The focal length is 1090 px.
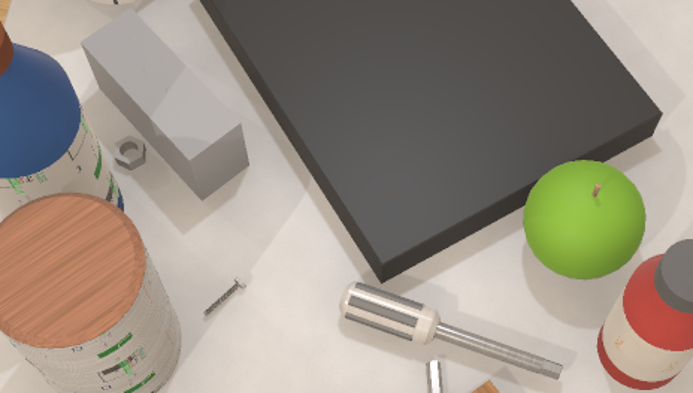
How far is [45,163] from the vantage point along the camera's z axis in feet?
1.643

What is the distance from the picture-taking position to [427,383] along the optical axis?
1.815 feet

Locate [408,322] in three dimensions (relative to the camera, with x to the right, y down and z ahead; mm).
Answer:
(32, 64, 551)

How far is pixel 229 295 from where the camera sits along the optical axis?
22.70 inches

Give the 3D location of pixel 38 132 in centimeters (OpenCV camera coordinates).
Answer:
(-13.8, -2.9, 48.6)

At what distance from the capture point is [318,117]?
1.965 feet

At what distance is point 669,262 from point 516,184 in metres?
0.123

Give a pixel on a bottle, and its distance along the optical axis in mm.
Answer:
(665, 314), 481 mm

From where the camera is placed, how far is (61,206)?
1.585 ft

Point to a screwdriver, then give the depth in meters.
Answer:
(429,326), 0.550 meters

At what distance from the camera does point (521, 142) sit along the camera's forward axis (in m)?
0.590

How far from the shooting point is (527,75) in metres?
0.609

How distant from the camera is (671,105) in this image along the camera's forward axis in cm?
62.9
